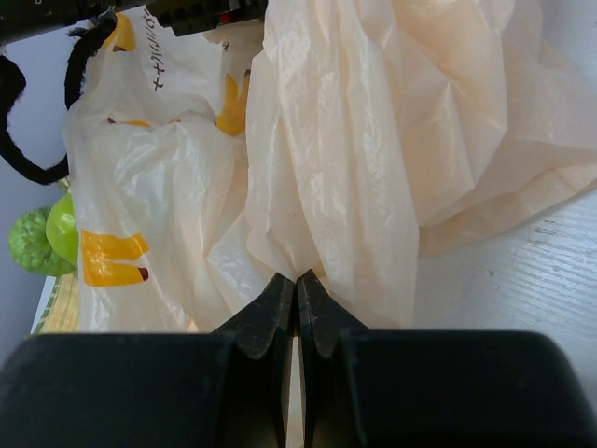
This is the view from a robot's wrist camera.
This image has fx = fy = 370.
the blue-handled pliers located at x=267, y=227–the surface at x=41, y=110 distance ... Not found.
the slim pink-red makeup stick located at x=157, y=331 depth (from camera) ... Not visible.
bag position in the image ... x=354, y=159
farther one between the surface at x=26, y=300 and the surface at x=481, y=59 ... The surface at x=26, y=300.
